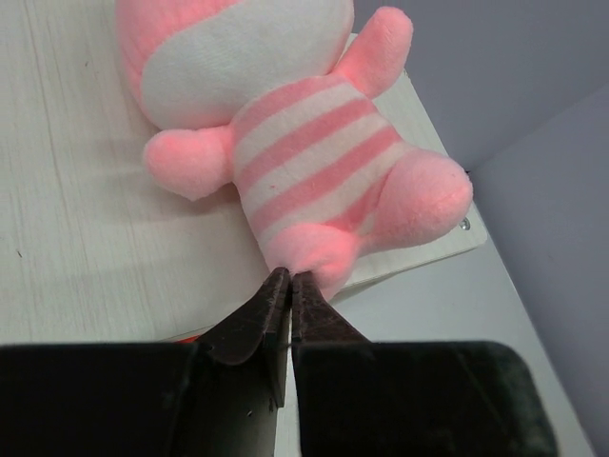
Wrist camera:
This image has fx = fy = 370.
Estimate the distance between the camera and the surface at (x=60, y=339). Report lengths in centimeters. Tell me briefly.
14.0cm, roughly.
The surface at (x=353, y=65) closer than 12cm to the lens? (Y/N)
N
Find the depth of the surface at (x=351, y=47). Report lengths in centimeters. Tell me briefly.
Roughly 17.1cm.
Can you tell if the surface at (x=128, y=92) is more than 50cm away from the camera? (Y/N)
N
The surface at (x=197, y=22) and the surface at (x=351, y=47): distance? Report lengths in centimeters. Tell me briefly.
approx 7.0cm
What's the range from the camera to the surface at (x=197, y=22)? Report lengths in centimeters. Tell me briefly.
Maybe 13.8cm.
